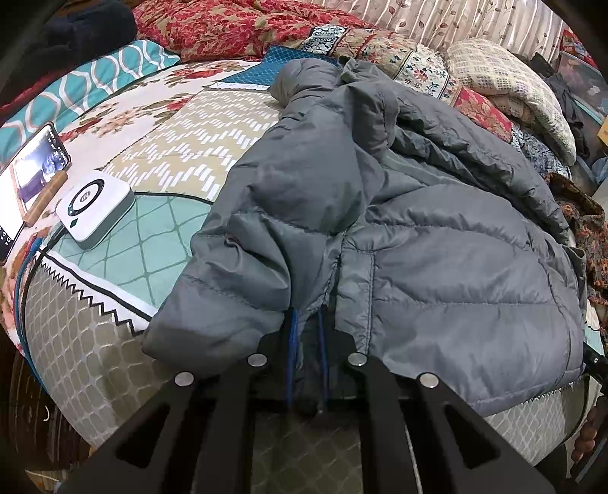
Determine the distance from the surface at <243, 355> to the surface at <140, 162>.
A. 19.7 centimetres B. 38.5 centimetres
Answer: A
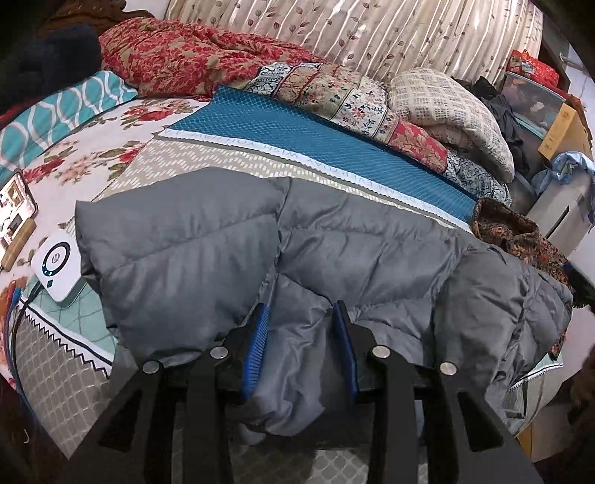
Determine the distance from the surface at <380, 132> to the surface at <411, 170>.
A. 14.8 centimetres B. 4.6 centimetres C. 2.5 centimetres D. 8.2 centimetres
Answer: A
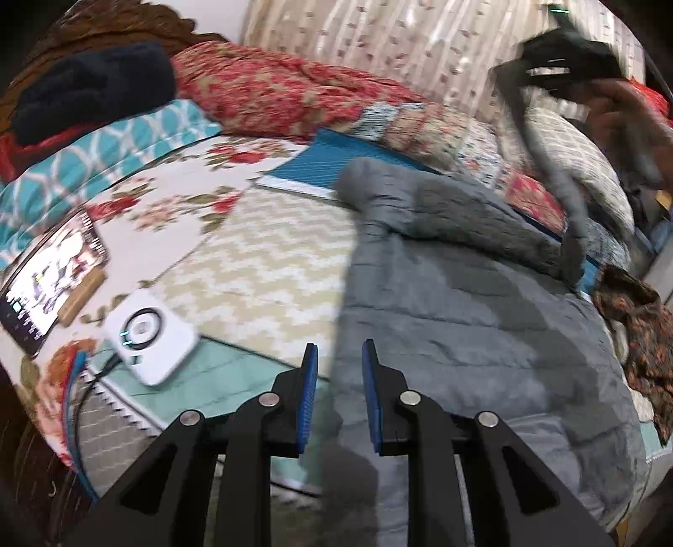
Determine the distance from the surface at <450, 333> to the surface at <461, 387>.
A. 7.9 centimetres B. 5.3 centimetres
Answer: B
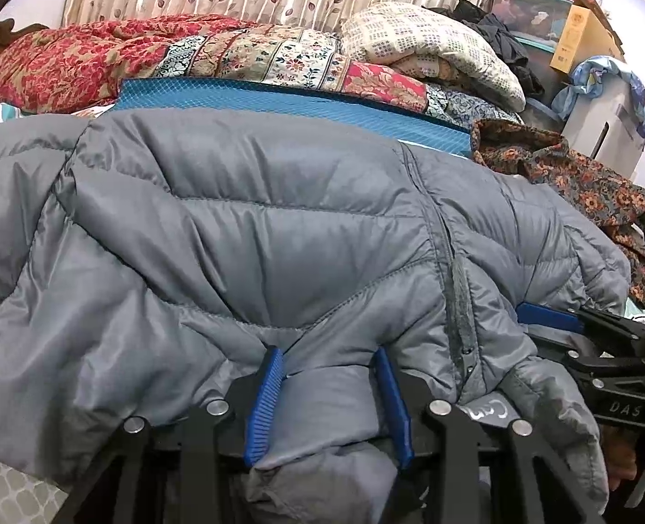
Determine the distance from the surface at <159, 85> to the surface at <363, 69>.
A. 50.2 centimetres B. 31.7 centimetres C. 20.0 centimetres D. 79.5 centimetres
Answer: A
